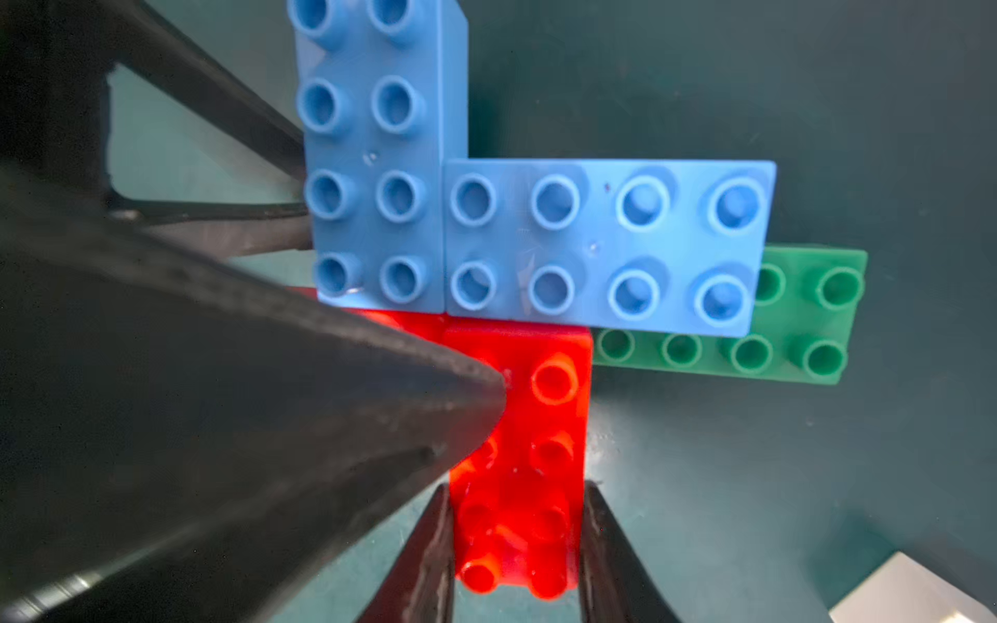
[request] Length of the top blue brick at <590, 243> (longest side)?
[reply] 6.2 cm
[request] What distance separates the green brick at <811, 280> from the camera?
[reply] 8.3 cm
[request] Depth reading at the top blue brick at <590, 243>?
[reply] 7.1 cm
